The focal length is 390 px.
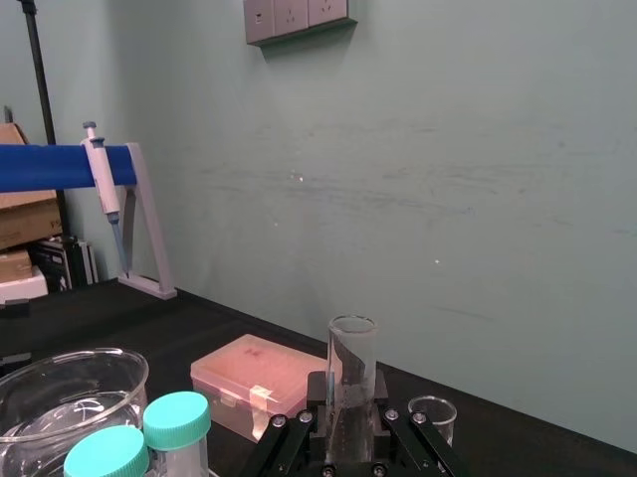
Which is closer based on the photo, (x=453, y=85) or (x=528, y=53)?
(x=528, y=53)

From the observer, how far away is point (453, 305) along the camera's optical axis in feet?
2.339

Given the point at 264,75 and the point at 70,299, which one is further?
the point at 264,75

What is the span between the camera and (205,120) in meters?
1.029

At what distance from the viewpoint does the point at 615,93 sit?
0.513 m

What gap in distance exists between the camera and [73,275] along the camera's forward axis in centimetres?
112.7

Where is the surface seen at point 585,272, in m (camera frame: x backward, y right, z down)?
(-0.574, 0.389, 0.042)

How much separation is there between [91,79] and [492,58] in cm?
134.5

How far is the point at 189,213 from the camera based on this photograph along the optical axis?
1.155 metres

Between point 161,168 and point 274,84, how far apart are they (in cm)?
52.5

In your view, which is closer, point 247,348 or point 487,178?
point 247,348

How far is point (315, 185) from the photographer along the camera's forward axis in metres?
0.851

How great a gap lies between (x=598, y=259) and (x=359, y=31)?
55.2cm

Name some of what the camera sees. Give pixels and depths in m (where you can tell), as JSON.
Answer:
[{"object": "pipette stand", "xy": [150, 217], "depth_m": 0.690}, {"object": "test tube", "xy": [350, 371]}]

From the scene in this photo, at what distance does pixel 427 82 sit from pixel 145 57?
0.884 m

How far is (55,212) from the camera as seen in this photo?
1.615 m

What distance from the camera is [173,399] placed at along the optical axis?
0.715 feet

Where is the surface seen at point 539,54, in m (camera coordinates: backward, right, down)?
(-0.555, 0.311, -0.273)
